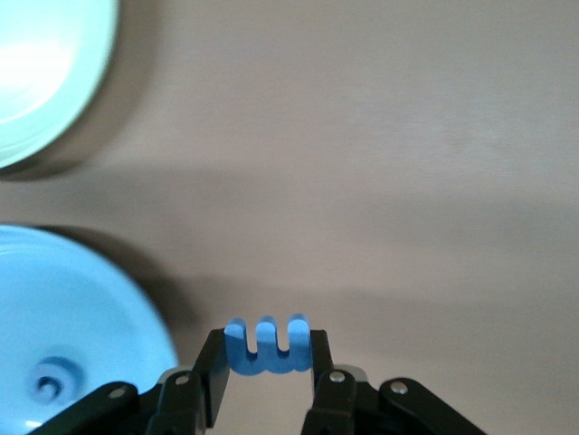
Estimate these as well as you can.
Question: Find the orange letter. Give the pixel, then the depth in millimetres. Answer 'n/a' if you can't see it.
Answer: n/a

